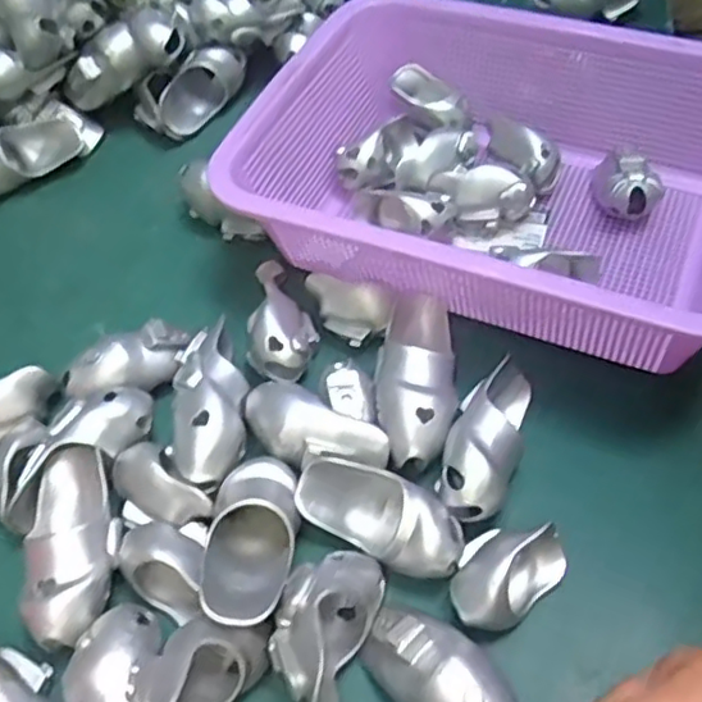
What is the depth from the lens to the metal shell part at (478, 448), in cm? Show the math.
Opposite edges: (515, 364), (458, 520)
Real size across the view ≈ 8.2 cm
Apparent size = sqrt((515 - 458)^2 + (520 - 364)^2) = 166 px
Focal length ≈ 760 px
Distance from the camera = focal length * real size / apparent size = 760 * 8.2 / 166 = 37.5 cm
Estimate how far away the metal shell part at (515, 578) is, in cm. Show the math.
Opposite edges: (451, 578), (563, 577)
Real size across the view ≈ 5.0 cm
Apparent size = sqrt((563 - 451)^2 + (578 - 577)^2) = 112 px
Distance from the camera = focal length * real size / apparent size = 760 * 5.0 / 112 = 33.9 cm
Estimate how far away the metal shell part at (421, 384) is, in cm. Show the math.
Opposite edges: (408, 293), (420, 472)
Real size across the view ≈ 9.4 cm
Apparent size = sqrt((420 - 408)^2 + (472 - 293)^2) = 179 px
Distance from the camera = focal length * real size / apparent size = 760 * 9.4 / 179 = 39.9 cm
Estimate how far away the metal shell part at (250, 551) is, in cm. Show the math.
Opposite edges: (267, 456), (233, 626)
Real size across the view ≈ 7.8 cm
Apparent size = sqrt((267 - 233)^2 + (626 - 456)^2) = 173 px
Distance from the camera = focal length * real size / apparent size = 760 * 7.8 / 173 = 34.3 cm
